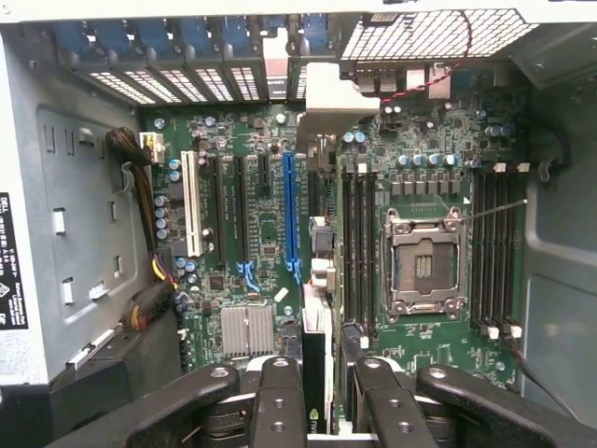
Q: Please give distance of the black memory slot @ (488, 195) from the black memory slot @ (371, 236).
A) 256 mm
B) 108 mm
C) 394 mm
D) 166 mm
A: B)
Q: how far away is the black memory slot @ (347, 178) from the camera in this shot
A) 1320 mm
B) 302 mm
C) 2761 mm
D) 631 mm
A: B)
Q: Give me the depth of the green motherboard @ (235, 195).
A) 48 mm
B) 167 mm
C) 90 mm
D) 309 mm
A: D)
